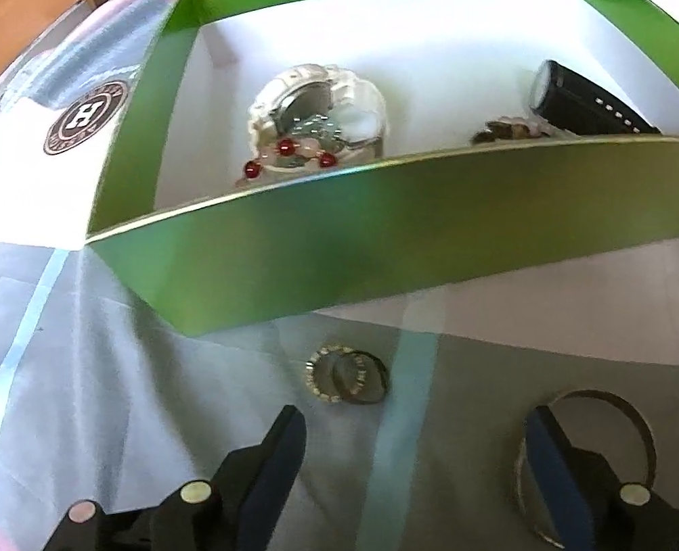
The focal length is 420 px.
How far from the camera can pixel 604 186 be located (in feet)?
0.374

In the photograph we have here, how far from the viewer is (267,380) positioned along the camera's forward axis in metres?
0.149

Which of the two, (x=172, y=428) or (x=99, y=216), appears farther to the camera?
(x=172, y=428)

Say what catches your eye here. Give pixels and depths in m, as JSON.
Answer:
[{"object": "black watch", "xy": [583, 103], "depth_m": 0.173}, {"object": "green box", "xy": [414, 241], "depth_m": 0.128}, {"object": "white watch", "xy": [316, 109], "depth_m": 0.191}]

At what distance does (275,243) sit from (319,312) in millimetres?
50

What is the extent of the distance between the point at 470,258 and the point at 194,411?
0.384ft

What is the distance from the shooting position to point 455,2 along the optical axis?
0.234m

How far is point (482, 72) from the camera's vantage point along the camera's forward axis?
227 mm

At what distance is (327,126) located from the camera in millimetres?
187

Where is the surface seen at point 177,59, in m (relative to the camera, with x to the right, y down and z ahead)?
(-0.089, -0.112, 0.186)

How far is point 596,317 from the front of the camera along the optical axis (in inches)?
5.66

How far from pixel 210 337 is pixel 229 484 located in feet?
0.287

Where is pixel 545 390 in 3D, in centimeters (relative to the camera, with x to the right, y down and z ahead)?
(7.4, 4.1, 13.3)

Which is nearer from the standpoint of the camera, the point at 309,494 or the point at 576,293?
the point at 309,494

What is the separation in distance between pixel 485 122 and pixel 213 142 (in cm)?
14.8

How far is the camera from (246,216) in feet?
0.343

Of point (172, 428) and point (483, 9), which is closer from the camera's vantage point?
point (172, 428)

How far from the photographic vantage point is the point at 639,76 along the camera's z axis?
192mm
